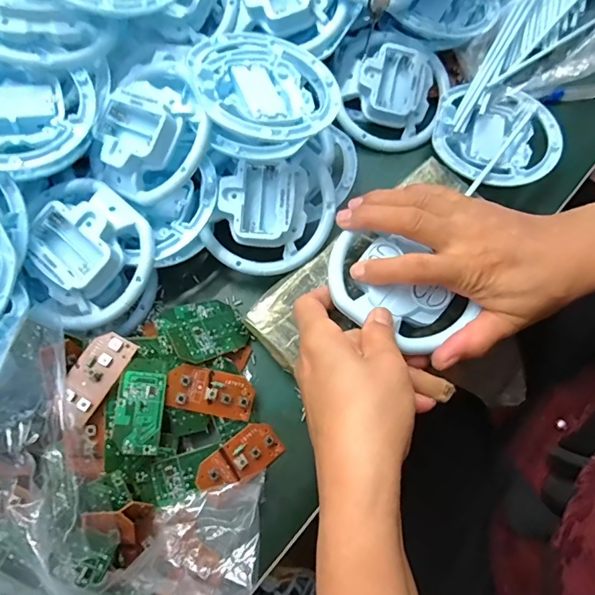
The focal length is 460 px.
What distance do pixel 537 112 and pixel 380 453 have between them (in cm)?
33.0

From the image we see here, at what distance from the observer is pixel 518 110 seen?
1.328 feet

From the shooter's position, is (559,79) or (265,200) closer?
(265,200)

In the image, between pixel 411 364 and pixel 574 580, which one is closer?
pixel 574 580

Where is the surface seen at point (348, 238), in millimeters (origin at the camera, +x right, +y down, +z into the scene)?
(35, -41, 321)

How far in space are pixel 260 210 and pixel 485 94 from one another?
0.220 m

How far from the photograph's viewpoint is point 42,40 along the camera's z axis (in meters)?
0.305

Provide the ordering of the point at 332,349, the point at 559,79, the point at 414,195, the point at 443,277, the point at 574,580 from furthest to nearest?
the point at 559,79 → the point at 414,195 → the point at 443,277 → the point at 332,349 → the point at 574,580

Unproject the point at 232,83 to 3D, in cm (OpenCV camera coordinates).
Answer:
(-4.6, -15.0, 32.0)

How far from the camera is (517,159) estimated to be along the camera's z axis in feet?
1.277

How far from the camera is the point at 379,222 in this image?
30.3 cm

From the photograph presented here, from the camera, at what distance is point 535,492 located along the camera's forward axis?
320 mm

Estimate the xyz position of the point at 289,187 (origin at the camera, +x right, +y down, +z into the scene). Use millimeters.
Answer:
(-6, -77, 325)

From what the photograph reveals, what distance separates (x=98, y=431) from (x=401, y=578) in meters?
0.195

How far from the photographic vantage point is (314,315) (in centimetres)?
28.1

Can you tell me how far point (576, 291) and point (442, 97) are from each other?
8.01 inches

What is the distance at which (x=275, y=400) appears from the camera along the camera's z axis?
0.327m

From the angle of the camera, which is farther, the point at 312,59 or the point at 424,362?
the point at 312,59

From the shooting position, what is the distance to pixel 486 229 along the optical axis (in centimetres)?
30.3

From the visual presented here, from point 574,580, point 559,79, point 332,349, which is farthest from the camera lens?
point 559,79

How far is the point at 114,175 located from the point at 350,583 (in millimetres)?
286

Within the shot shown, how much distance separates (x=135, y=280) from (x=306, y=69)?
7.77 inches

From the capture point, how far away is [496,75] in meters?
0.413
